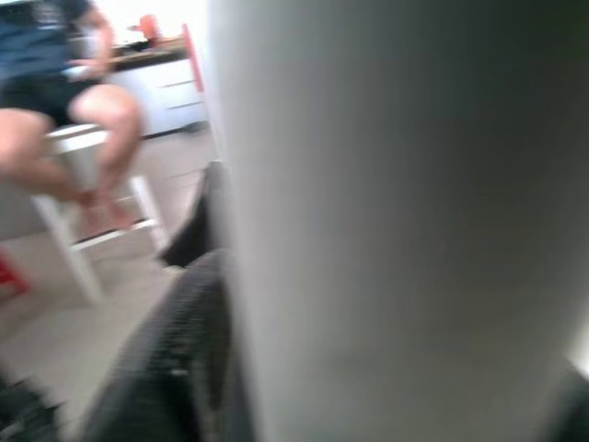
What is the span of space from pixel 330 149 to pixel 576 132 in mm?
26

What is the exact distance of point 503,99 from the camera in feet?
0.129

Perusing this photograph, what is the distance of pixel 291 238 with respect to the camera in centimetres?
4.9

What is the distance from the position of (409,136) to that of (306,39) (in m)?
0.015

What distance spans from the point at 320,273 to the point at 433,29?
31 mm

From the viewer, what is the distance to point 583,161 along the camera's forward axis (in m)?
0.040

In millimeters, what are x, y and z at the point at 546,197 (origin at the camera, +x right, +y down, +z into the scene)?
(30, -2, 43)

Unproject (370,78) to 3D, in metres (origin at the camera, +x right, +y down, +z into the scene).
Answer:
(0.008, -0.014, 0.038)

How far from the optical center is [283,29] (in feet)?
0.124

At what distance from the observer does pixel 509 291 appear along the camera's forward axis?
5.1 cm

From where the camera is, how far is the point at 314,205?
0.045 metres

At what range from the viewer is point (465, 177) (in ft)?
0.145

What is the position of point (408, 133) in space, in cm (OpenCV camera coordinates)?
(1.3, -1.0, 4.2)

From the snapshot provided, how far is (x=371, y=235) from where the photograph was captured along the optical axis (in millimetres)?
46

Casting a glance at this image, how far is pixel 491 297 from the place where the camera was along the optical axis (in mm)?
52

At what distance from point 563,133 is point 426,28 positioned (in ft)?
0.062

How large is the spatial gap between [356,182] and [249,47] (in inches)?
0.74

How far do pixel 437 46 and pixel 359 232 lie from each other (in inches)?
0.86
